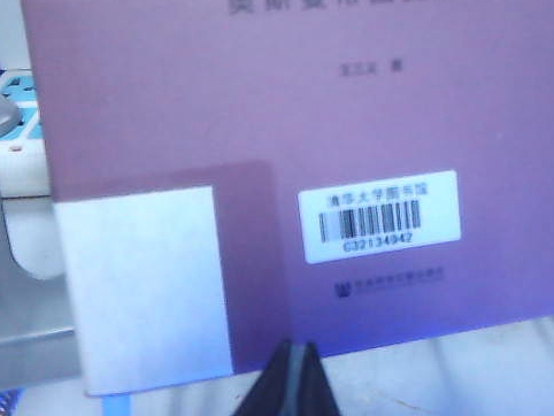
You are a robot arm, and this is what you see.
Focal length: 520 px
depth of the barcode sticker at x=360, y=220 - 0.12 m
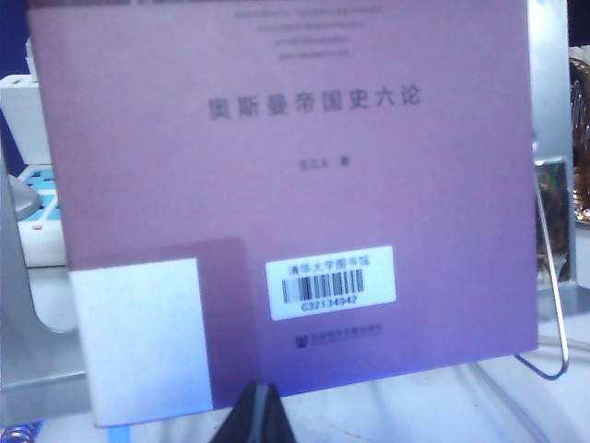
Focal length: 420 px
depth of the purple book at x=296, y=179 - 0.12 m
